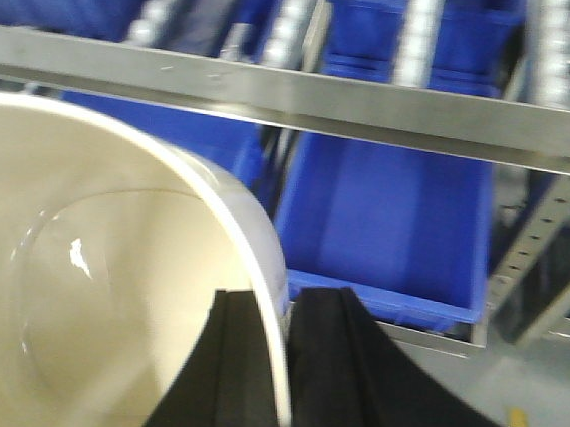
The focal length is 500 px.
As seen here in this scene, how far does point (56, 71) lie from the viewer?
0.573 metres

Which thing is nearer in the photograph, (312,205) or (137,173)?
(137,173)

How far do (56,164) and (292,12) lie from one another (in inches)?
20.28

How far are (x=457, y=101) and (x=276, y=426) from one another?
0.484m

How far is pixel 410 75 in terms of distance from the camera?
1.780ft

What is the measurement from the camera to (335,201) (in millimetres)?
1060

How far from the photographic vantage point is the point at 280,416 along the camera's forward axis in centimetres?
8.0

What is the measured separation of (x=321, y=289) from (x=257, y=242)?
0.017 metres

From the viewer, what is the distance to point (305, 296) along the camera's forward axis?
106 mm

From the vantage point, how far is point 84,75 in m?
0.567

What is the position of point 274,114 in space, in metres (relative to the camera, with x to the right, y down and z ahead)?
(-0.012, -0.111, 0.556)

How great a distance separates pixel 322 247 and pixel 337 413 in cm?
92.1

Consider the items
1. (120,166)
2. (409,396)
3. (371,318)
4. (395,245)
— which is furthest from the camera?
(395,245)

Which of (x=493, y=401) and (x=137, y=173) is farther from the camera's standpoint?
(x=493, y=401)

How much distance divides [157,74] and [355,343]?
20.33 inches

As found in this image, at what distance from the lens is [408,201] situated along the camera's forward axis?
3.435 feet

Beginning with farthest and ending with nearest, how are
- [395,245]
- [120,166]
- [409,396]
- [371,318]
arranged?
[395,245], [120,166], [371,318], [409,396]

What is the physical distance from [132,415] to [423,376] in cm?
11.7

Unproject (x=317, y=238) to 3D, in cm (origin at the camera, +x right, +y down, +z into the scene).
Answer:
(6.6, 4.9, 101.3)

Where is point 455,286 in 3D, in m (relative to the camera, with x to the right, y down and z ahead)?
(0.294, 0.125, 0.880)

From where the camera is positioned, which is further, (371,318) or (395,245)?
(395,245)

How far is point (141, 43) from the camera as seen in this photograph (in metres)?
0.580

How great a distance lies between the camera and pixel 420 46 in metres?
0.566
